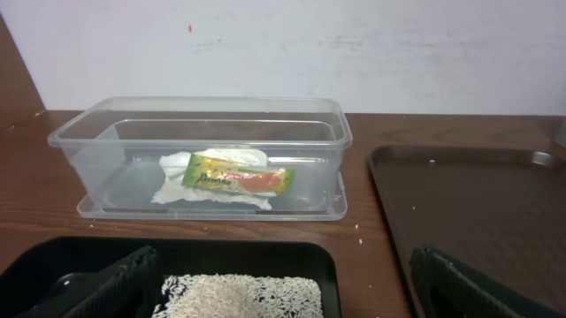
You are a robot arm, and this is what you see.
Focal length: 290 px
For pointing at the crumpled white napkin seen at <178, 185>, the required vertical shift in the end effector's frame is down.
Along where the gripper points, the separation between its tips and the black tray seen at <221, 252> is 12.9 cm.
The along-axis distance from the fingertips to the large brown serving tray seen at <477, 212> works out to 21.4 cm.
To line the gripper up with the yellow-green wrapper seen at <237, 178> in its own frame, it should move 5.2 cm to the left and 8.8 cm down.
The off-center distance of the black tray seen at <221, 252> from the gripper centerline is 5.8 cm to the left.
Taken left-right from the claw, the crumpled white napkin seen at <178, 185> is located 12.0 cm to the left.
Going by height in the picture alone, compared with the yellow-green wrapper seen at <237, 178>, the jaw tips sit lower.
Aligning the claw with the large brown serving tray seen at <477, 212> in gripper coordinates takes 23.6 cm to the right and 13.9 cm down.
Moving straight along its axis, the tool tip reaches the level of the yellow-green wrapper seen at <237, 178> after 20.7 cm.
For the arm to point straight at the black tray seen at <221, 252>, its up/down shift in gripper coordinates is 12.1 cm down.
